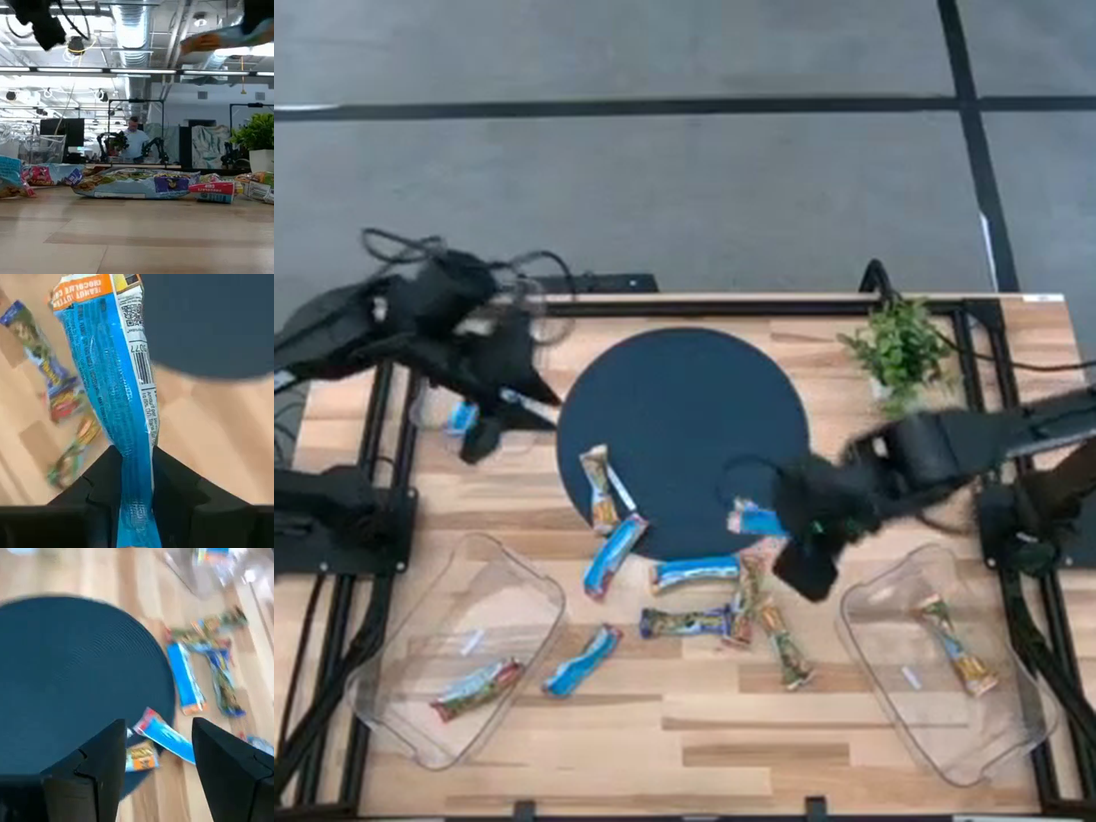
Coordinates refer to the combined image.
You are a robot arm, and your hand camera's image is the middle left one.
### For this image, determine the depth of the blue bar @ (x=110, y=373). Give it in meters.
about 0.091 m

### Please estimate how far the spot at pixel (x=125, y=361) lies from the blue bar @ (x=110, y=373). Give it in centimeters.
about 0.7 cm

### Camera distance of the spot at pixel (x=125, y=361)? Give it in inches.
about 3.6 in

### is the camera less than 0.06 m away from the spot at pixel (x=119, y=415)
no

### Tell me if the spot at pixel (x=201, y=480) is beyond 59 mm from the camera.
yes

